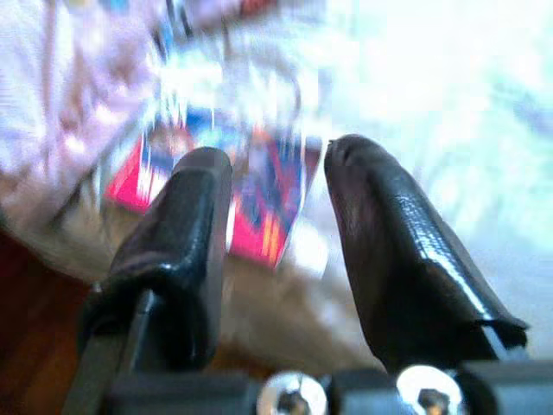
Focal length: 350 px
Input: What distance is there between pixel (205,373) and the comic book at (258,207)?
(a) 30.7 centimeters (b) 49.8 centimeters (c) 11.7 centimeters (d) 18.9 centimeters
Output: (a) 30.7 centimeters
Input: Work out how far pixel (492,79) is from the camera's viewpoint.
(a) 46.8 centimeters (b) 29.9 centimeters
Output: (a) 46.8 centimeters
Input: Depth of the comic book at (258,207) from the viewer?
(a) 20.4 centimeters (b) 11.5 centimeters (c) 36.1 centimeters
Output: (c) 36.1 centimeters
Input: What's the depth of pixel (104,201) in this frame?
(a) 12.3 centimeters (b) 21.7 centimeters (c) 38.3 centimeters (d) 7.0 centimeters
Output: (c) 38.3 centimeters
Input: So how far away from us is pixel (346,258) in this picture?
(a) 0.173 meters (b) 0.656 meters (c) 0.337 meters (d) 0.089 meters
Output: (d) 0.089 meters
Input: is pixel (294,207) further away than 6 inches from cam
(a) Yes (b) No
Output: (a) Yes
